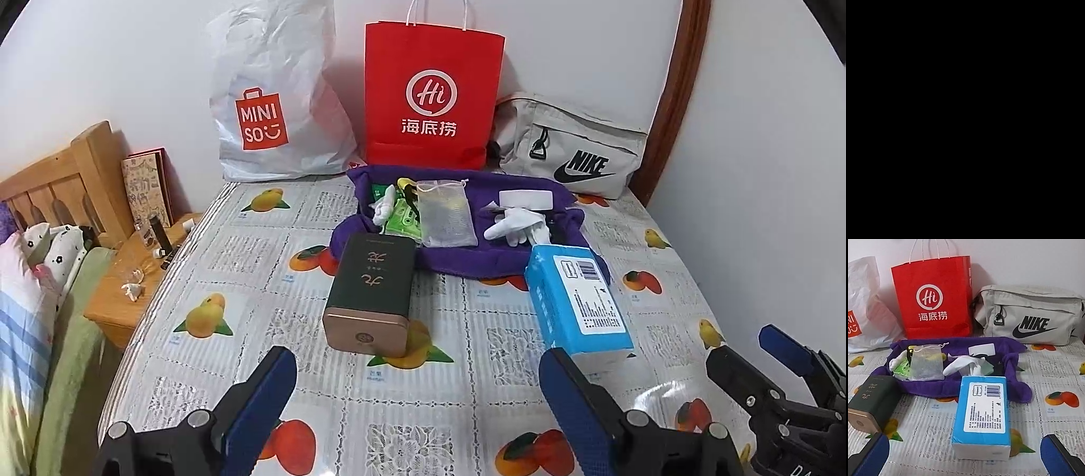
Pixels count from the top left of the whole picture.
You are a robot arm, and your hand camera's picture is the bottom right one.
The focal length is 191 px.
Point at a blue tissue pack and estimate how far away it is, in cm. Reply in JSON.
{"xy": [983, 416], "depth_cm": 30.4}
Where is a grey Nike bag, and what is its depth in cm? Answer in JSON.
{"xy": [1029, 317], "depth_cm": 52.5}
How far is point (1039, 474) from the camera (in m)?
0.271
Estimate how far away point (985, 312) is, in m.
0.578
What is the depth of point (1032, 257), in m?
0.532
